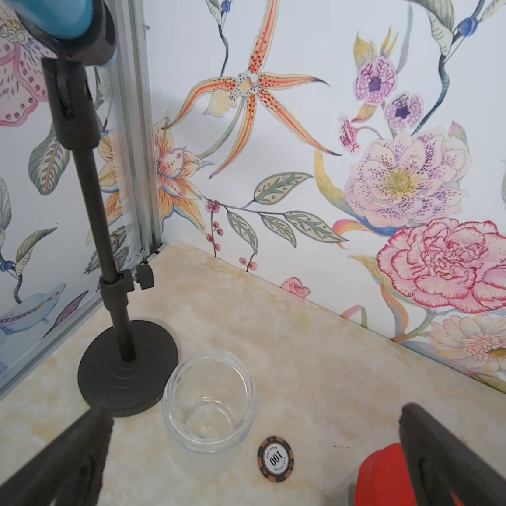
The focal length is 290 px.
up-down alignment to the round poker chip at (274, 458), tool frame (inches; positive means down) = 9.3
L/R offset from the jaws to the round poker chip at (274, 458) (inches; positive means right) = 0.8
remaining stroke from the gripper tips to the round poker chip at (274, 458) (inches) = 5.0
